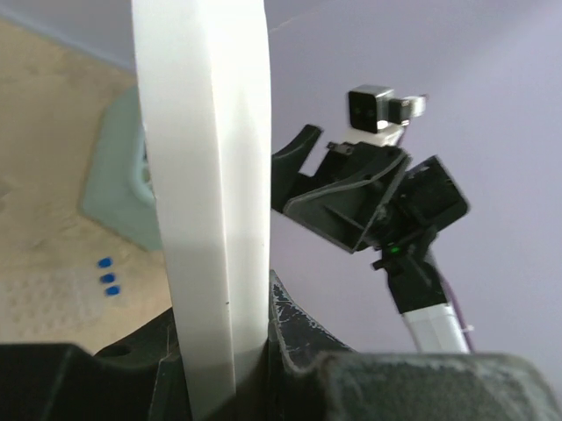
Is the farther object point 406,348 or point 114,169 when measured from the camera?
point 406,348

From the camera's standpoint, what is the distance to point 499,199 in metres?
0.724

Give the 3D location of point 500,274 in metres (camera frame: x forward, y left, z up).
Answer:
(0.727, -0.412, -0.120)

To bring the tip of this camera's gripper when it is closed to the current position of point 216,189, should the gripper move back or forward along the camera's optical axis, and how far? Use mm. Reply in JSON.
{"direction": "back", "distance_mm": 93}

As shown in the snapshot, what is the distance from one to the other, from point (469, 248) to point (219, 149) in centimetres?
78.9

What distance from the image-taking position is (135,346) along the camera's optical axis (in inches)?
2.91

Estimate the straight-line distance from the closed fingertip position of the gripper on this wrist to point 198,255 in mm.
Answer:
91

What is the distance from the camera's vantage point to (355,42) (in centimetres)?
80.7

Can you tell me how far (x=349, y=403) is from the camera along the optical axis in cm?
3.0

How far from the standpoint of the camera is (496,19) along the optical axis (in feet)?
2.351

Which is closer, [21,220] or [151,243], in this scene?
[21,220]

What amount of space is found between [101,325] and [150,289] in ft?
0.418

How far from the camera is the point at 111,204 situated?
53.8 cm

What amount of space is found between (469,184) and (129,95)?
0.646m

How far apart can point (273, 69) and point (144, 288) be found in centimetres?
56.0

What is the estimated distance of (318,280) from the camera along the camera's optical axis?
84.9 cm

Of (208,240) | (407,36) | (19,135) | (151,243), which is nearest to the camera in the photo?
(208,240)

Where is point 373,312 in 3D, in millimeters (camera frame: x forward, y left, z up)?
(809, -195, -217)

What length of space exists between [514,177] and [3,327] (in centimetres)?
83.1

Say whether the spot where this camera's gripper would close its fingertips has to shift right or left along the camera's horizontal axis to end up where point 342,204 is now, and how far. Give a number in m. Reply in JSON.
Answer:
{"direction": "right", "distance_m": 0.065}

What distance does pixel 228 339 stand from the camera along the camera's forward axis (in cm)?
6.6

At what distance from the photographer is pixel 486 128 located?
727mm

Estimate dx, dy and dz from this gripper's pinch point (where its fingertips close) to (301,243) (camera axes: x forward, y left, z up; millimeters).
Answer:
(712, -60, -48)

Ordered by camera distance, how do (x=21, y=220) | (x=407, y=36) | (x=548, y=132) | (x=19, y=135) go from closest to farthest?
(x=21, y=220) < (x=19, y=135) < (x=548, y=132) < (x=407, y=36)

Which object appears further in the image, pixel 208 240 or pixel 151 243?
pixel 151 243

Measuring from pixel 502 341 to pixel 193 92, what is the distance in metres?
0.847

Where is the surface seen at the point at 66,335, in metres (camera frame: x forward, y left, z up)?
(0.483, 0.287, -0.166)
